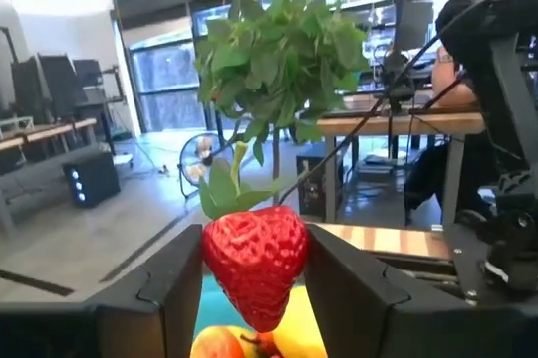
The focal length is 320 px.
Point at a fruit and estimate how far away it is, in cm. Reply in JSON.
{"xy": [297, 334], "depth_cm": 17.0}
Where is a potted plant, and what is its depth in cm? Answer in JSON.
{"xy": [279, 54], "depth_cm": 32.0}
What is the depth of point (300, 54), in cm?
32.0
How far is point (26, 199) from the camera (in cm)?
333.4
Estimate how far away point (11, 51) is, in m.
3.817
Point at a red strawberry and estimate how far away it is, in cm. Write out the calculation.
Position in the image: (255, 240)
Edge pixels: (222, 287), (307, 235)
Apparent size = √((307 - 222)² + (287 - 235)²) = 100 px
Physical size ≈ 2.8 cm
Distance = focal length · physical size / apparent size = 320 · 2.8 / 100 = 9.0 cm
